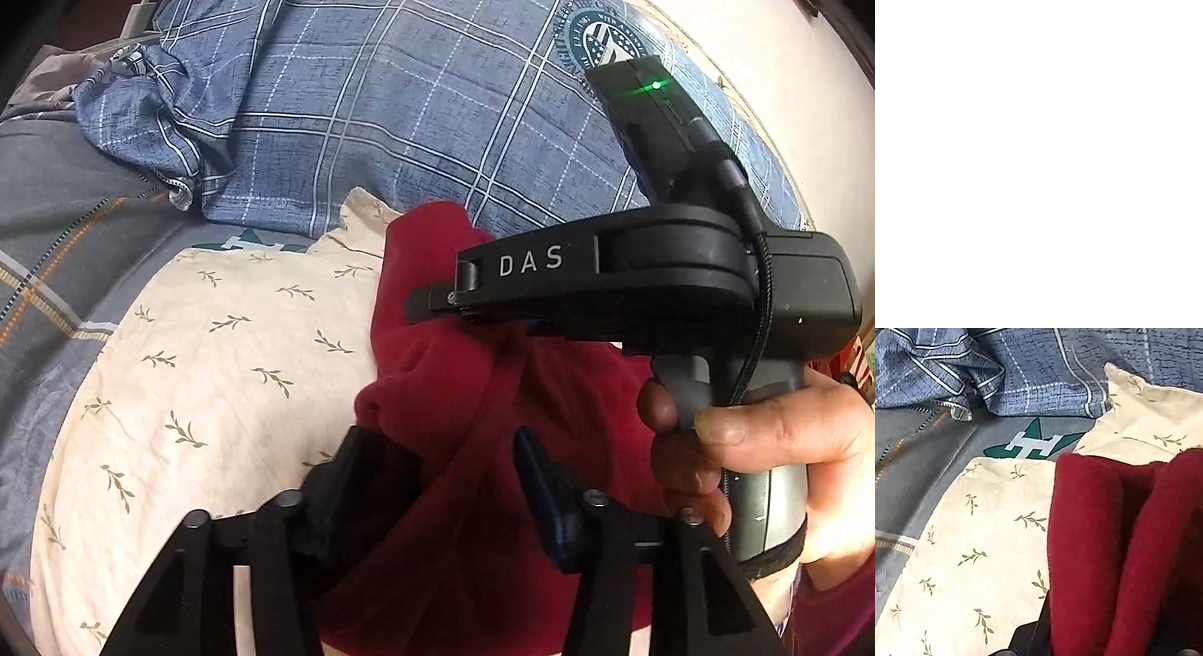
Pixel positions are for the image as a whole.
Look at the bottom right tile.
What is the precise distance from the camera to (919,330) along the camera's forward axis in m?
0.279

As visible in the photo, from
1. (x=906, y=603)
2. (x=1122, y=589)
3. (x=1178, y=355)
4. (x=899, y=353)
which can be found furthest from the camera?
(x=899, y=353)

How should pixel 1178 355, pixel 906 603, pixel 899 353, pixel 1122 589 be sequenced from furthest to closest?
pixel 899 353 > pixel 906 603 > pixel 1178 355 > pixel 1122 589

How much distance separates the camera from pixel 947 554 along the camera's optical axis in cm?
23.2

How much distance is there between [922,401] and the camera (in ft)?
0.970

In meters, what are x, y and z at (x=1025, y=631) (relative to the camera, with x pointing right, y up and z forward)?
(-0.005, -0.043, 0.089)

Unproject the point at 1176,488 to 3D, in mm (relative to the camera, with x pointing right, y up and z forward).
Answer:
(43, 1, 90)

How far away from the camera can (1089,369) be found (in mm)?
226

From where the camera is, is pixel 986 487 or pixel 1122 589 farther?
pixel 986 487

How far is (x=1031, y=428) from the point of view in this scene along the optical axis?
0.985 feet

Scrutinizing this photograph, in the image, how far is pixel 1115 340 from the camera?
7.37 inches

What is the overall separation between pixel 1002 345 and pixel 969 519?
0.542ft

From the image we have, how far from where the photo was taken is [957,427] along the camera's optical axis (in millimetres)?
321

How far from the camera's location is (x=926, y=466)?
308 millimetres

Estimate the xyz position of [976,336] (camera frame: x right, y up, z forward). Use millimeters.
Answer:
(-69, 158, 282)

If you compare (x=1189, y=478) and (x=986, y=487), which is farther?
(x=986, y=487)

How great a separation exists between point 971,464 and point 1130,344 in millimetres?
184

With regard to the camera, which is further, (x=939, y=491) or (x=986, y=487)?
(x=939, y=491)

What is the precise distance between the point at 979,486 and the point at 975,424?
103mm

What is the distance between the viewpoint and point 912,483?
0.991 feet

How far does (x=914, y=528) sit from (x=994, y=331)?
0.205 meters

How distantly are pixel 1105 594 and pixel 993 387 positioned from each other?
27.5cm

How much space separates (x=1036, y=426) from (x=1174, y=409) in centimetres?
14.5
